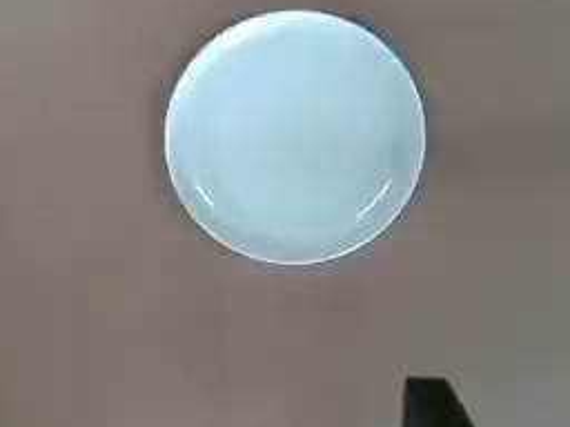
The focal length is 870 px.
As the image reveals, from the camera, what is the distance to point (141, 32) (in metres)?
0.607

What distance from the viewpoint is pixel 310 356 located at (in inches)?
27.17

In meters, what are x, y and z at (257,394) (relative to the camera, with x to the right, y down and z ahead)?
(-0.024, 0.140, 0.697)

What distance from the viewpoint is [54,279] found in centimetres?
65.8

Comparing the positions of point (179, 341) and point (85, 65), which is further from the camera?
point (179, 341)

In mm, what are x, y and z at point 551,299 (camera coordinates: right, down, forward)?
(199, 63, 688)

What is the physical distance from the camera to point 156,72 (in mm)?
616

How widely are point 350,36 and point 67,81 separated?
0.677ft

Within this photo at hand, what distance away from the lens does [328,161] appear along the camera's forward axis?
63.8 cm

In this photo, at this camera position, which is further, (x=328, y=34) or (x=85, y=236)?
(x=85, y=236)

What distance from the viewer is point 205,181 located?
633 mm

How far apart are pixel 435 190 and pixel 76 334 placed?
0.967 ft

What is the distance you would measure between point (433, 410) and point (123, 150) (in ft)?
1.723

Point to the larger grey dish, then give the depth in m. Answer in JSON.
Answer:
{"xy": [295, 136], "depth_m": 0.631}

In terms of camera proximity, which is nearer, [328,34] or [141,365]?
[328,34]

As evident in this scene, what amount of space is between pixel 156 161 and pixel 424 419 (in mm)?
522

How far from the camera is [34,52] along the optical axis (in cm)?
60.6

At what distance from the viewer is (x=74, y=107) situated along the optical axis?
2.035 feet
